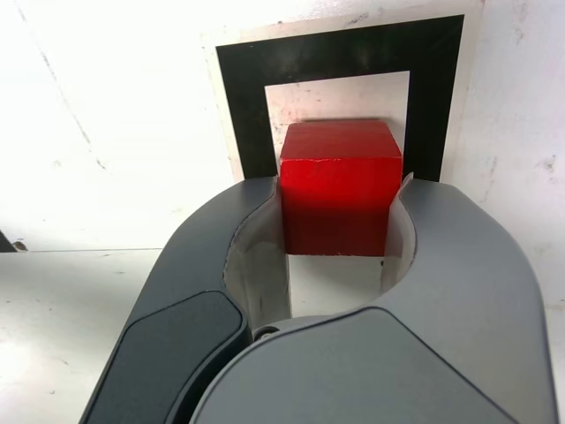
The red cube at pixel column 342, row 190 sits 111 mm from the camera.
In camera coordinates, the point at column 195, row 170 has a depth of 179 mm.
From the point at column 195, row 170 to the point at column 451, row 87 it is 125 mm.
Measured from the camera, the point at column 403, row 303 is 64 mm away.
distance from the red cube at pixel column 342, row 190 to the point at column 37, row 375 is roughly 387 mm
